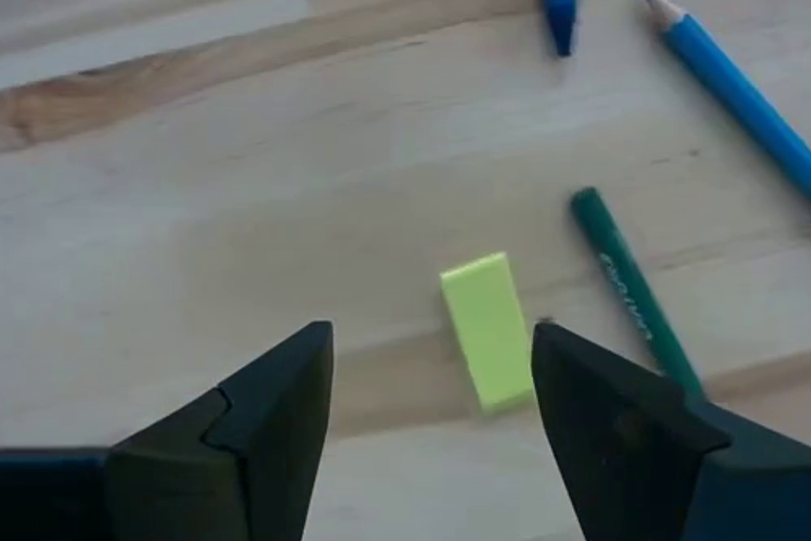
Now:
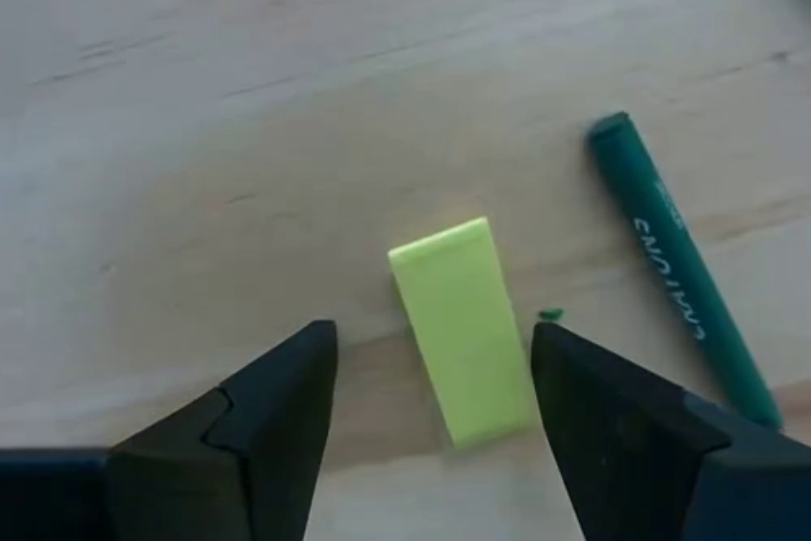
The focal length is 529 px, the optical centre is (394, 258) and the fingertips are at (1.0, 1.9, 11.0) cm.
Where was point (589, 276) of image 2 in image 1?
[570, 294]
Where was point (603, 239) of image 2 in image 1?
[580, 268]
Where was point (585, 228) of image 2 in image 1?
[568, 260]
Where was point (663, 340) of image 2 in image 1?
[623, 339]
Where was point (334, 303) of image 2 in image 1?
[398, 309]
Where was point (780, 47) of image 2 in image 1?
[694, 147]
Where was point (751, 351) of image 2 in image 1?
[684, 349]
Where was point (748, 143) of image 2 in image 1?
[675, 207]
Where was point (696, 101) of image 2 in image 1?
[640, 180]
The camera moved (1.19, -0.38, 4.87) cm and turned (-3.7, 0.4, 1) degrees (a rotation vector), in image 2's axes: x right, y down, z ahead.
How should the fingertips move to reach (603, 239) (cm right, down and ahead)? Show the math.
In image 1: (580, 268)
Lens distortion: small
Corrected for the turn = (580, 268) rotated by (3.7, -0.4, -1) degrees = (576, 231)
Disparity in x = 576 - 603 = -27 px
Pixels from centre = 576 - 394 = 182 px
Depth = (focal length * move right - pixels from centre * move ahead) / disparity = (529 * 1.19 - 182 * 4.87) / (-27) = (629.51 - 886.34) / (-27) = -256.83 / (-27) = 9.5 cm
Right of the camera = (x - centre x) * depth / focal length = (603 - 394) * 9.5 / 529 = 3.8 cm
Down from the camera = (y - centre y) * depth / focal length = (239 - 258) * 9.5 / 529 = -0.3 cm
Offset = (right, down, depth) - fingertips = (3.8, -0.3, 9.5) - (1.0, 1.9, 11.0) = (2.8, -2.2, -1.5) cm
If I closed now, would that point be between the fingertips? no
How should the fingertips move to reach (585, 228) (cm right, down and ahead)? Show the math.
In image 1: (568, 260)
Lens distortion: small
Corrected for the turn = (568, 260) rotated by (3.7, -0.4, -1) degrees = (564, 223)
Disparity in x = 564 - 585 = -21 px
Pixels from centre = 564 - 394 = 170 px
Depth = (focal length * move right - pixels from centre * move ahead) / disparity = (529 * 1.19 - 170 * 4.87) / (-21) = (629.51 - 827.9) / (-21) = -198.39 / (-21) = 9.4 cm
Right of the camera = (x - centre x) * depth / focal length = (585 - 394) * 9.4 / 529 = 3.4 cm
Down from the camera = (y - centre y) * depth / focal length = (228 - 258) * 9.4 / 529 = -0.5 cm
Offset = (right, down, depth) - fingertips = (3.4, -0.5, 9.4) - (1.0, 1.9, 11.0) = (2.4, -2.4, -1.6) cm
If I closed now, would that point be between the fingertips? no
